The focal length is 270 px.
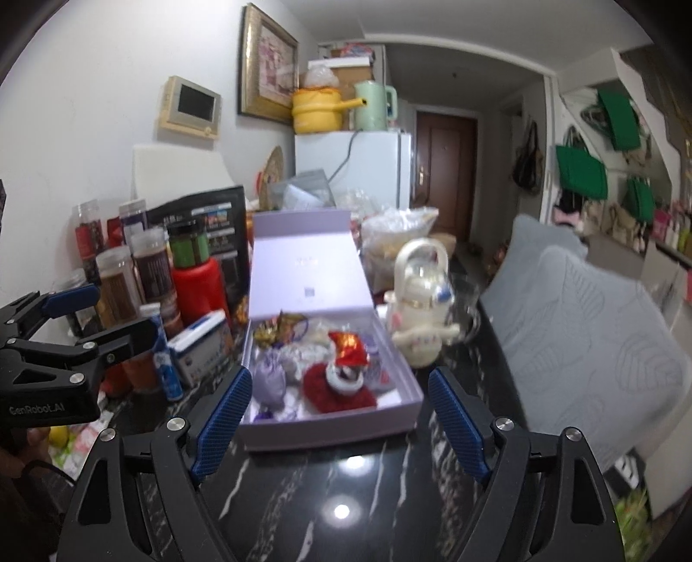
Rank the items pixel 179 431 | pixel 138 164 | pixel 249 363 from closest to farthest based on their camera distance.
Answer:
pixel 179 431
pixel 249 363
pixel 138 164

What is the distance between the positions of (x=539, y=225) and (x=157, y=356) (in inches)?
44.19

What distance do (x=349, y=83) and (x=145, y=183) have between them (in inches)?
41.56

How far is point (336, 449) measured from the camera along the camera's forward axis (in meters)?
0.29

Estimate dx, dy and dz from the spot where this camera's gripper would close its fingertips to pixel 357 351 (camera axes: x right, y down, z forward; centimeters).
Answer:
(2.1, 3.7, 21.6)

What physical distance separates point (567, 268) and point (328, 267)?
501 millimetres

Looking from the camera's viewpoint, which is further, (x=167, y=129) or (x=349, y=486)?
(x=167, y=129)

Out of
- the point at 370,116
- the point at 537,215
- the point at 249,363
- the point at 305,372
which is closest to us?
the point at 305,372

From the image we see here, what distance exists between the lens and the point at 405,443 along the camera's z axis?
290mm

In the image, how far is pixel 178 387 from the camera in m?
0.33

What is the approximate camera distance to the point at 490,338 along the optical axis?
18.77 inches

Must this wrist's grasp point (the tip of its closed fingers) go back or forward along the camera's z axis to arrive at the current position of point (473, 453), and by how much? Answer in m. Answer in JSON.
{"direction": "back", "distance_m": 0.060}

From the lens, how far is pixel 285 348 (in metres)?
0.39

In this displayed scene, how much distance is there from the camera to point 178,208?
1.480ft

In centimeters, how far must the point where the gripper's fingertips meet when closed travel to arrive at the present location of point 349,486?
20.8

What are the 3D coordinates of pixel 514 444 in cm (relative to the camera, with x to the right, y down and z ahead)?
(5.6, 4.8, 6.2)

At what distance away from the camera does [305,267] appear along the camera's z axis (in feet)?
1.72

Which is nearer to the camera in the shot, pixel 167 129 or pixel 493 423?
pixel 493 423

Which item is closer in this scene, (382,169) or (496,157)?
(382,169)

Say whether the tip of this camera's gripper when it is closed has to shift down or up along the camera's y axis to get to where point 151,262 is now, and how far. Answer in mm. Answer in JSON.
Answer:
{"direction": "up", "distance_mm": 85}

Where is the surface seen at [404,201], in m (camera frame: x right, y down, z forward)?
(0.275, -0.403, 1.077)

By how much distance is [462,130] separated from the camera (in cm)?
301.5

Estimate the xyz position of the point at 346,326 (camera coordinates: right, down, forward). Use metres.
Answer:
(0.011, 0.056, 0.481)

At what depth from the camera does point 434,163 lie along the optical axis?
337.4 centimetres

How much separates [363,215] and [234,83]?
0.68 metres

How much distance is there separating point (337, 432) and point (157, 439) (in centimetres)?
25.6

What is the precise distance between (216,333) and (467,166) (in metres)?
4.01
